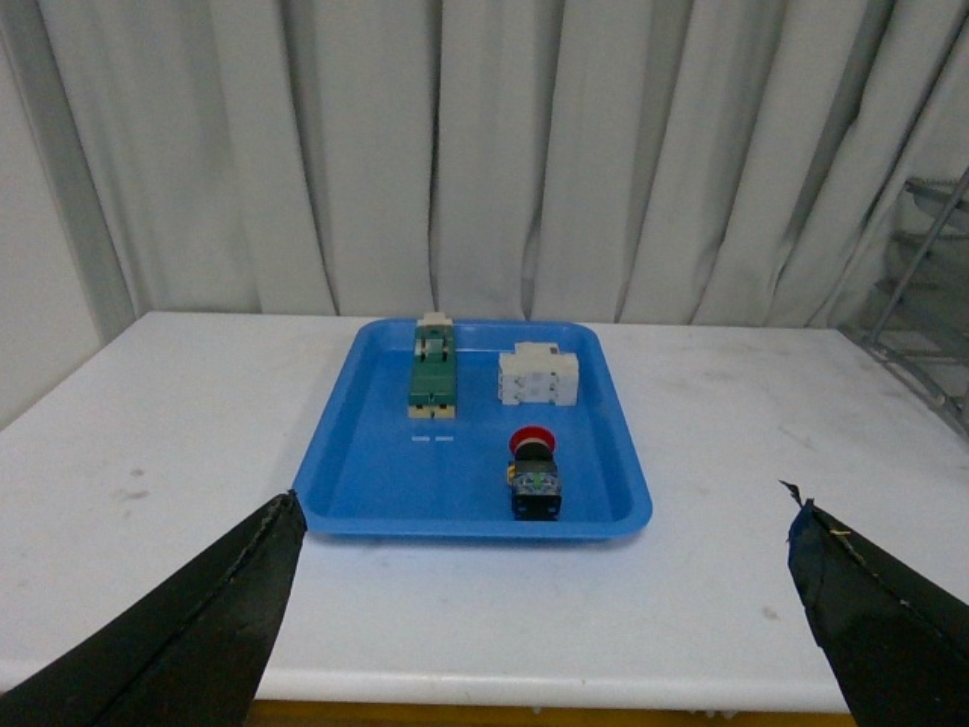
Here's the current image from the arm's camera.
(1) Forward gap along the gripper's axis between gripper tips and the button at 536,476?
Solution: around 280 millimetres
